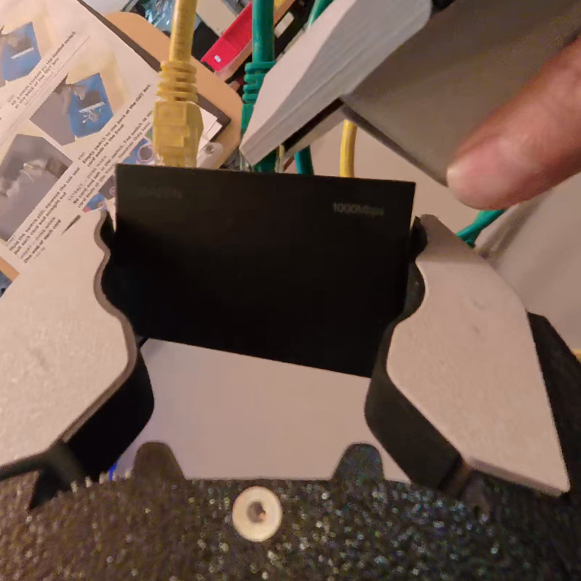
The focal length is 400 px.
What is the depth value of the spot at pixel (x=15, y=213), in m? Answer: 0.435 m.
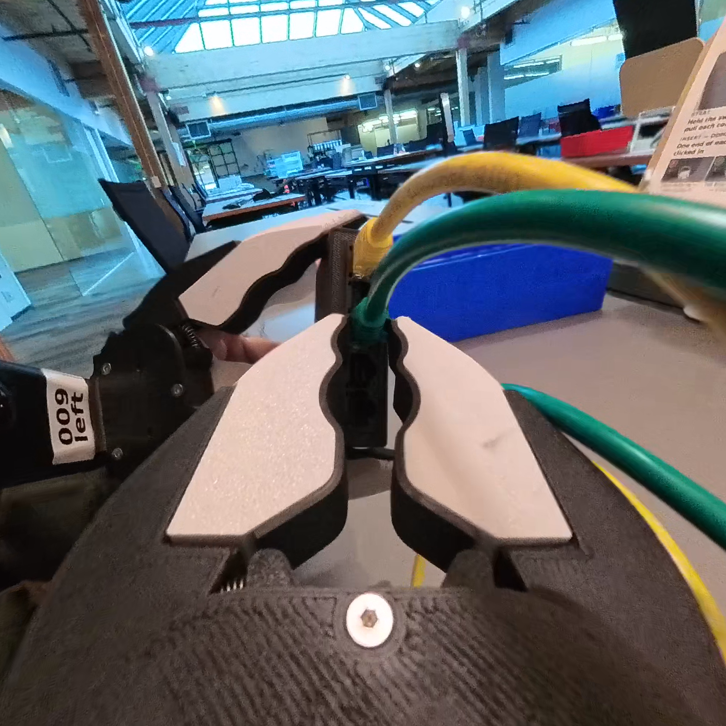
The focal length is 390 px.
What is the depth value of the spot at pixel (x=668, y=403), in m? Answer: 0.316 m.
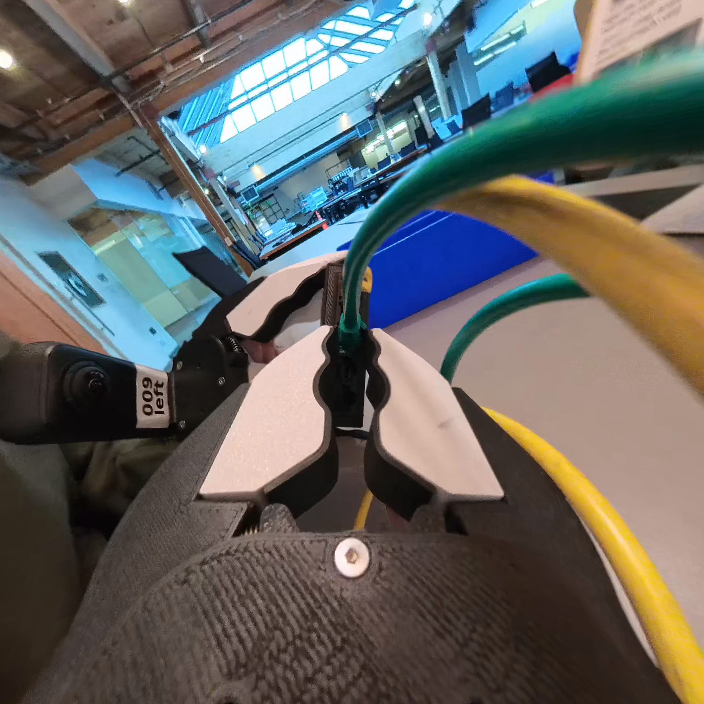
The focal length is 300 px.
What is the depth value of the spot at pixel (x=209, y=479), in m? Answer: 0.066 m.
